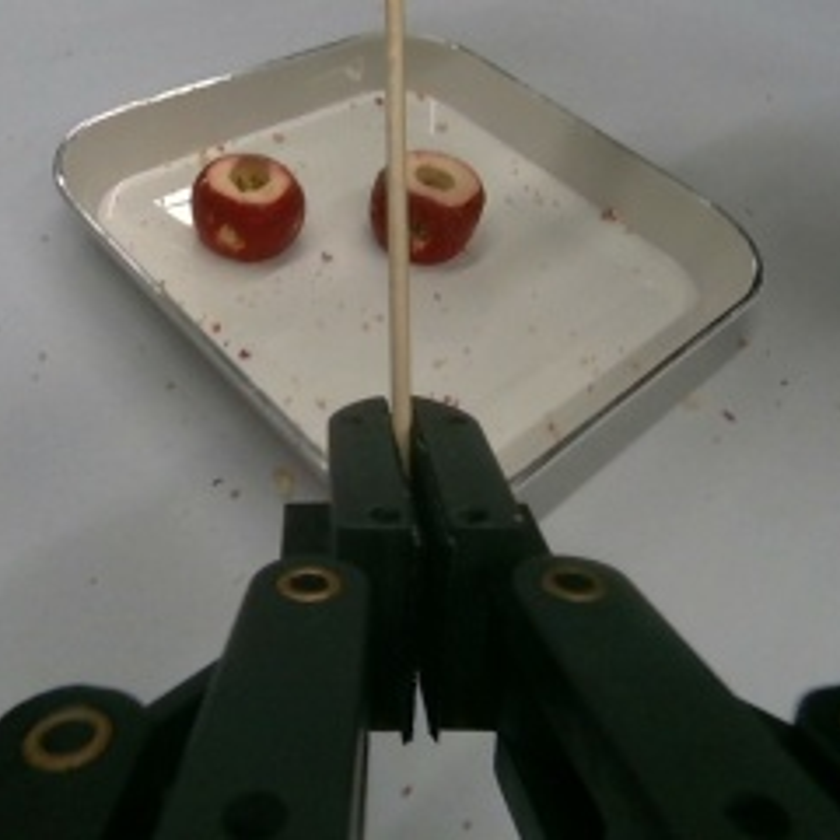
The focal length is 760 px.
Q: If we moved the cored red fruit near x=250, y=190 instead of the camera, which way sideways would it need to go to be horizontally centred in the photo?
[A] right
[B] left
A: A
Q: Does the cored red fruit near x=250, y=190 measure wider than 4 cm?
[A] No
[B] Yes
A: A
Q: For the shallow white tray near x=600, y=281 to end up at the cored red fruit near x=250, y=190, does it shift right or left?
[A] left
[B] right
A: A
